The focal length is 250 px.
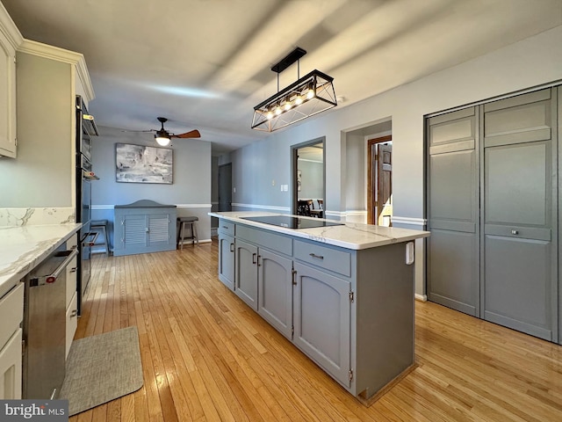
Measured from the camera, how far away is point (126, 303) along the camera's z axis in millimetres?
2664

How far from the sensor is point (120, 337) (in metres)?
2.03

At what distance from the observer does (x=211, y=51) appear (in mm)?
2232

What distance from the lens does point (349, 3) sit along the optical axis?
5.54ft

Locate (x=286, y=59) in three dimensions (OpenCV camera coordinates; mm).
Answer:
(53, -1411, 2338)

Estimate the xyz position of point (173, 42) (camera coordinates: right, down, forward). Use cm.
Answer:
(-91, -142, 212)

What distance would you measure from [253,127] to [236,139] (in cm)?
319

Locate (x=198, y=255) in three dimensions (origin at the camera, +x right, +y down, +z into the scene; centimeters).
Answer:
(-158, 85, 482)

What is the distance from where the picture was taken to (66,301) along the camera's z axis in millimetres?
1510

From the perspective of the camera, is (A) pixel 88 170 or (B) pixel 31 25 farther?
(A) pixel 88 170

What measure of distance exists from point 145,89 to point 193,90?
0.57m

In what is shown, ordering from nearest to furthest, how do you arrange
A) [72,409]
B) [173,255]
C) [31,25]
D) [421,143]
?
[72,409]
[31,25]
[421,143]
[173,255]

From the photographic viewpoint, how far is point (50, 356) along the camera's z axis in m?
1.16

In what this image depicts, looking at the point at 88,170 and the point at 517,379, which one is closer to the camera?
the point at 517,379

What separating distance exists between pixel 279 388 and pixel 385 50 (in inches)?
108

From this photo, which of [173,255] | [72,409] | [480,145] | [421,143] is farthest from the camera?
[173,255]

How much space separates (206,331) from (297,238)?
1.18m

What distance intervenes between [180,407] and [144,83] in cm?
313

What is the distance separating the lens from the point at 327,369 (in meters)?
1.54

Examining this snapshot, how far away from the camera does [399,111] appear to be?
9.64 feet

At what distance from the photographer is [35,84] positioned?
1956 mm

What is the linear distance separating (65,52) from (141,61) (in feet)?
1.93

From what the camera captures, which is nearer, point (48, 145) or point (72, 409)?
point (72, 409)
